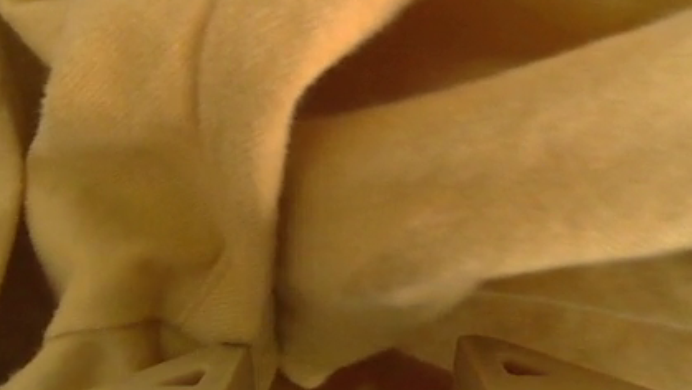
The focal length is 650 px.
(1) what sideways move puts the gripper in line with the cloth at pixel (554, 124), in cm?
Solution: 2.1 cm right, roughly.
